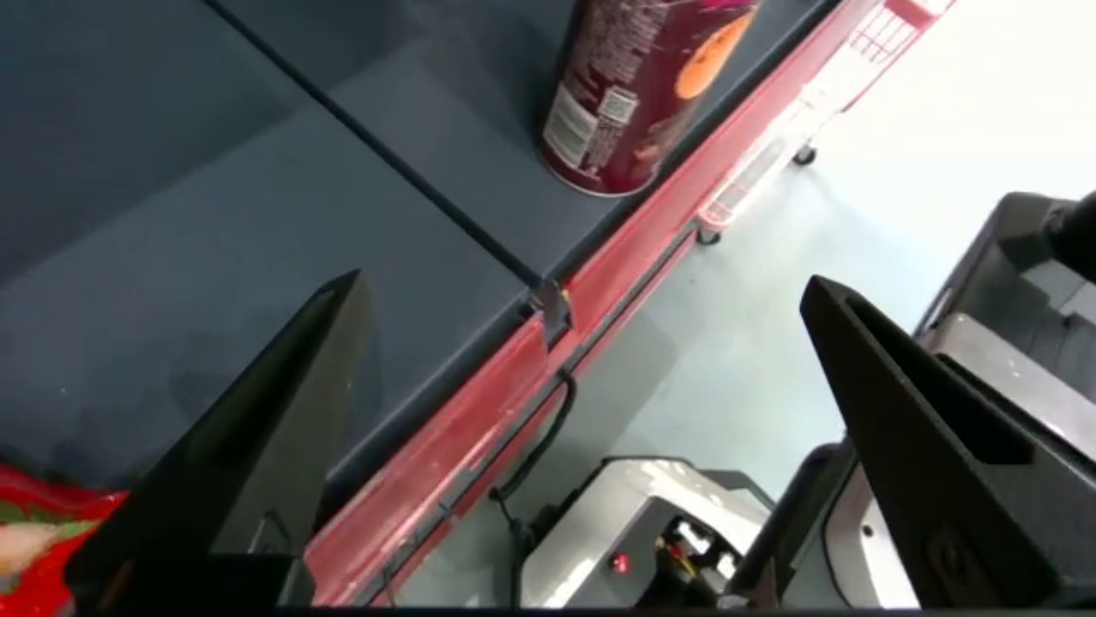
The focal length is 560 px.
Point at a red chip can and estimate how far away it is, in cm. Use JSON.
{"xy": [653, 45], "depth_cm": 20.2}
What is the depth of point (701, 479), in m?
1.04
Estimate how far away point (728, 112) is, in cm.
33.1
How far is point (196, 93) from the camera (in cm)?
25.0
